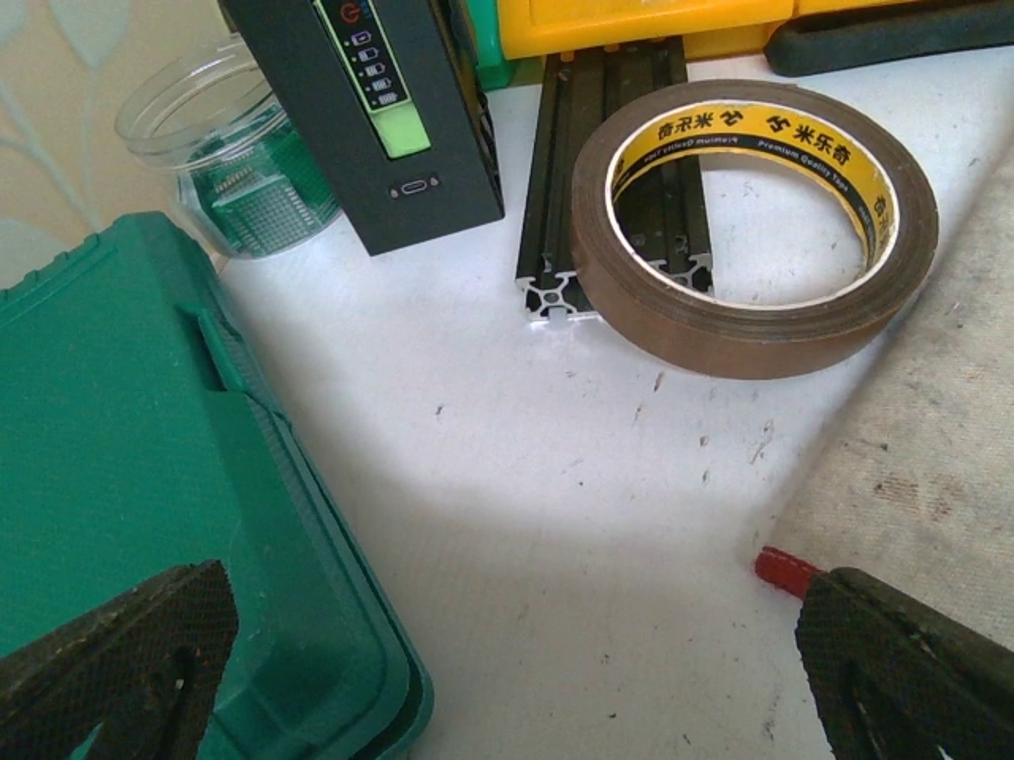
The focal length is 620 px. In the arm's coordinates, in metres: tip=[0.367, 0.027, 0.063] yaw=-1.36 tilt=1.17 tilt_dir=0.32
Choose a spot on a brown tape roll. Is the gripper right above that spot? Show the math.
Brown tape roll: pixel (797, 127)
Where the gripper would land: (590, 698)
Offset right in the image ≈ 0.082 m
Offset up in the image ≈ 0.146 m
Image right, in the arm's axes = (cos(yaw), sin(yaw)) = (cos(-1.36), sin(-1.36)) = (0.209, -0.978)
Image up, in the arm's axes = (-sin(yaw), cos(yaw)) = (0.978, 0.209)
Move = offset right * image right + offset up * image up = 0.082 * (0.209, -0.978) + 0.146 * (0.978, 0.209) = (0.160, -0.050) m
New position = tip + move = (0.367, 0.027) + (0.160, -0.050) = (0.527, -0.023) m
Distance to move = sqrt(0.160^2 + (-0.050)^2) = 0.168 m
Lined up (within 0.02 m)? 0.168 >= 0.02, so no
